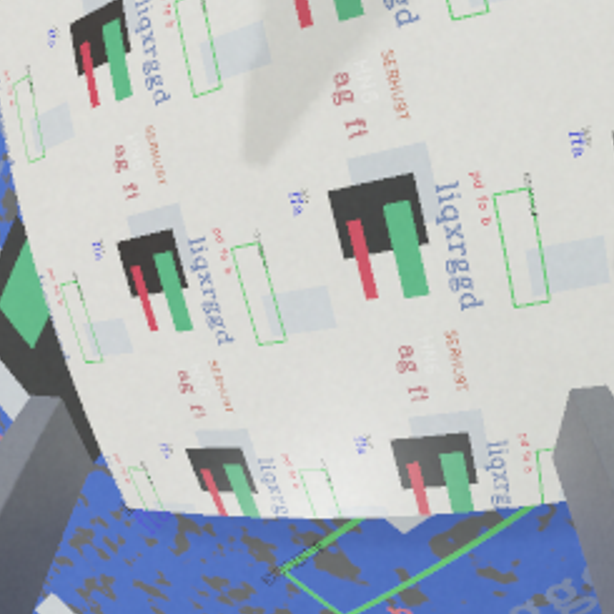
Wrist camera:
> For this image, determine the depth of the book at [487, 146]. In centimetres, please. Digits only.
9.8
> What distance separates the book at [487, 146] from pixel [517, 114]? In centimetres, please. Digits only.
0.9
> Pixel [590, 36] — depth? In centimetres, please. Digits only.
8.5
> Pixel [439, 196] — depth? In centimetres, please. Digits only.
10.5
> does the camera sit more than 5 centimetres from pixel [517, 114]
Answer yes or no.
yes
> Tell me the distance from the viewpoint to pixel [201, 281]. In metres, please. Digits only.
0.130
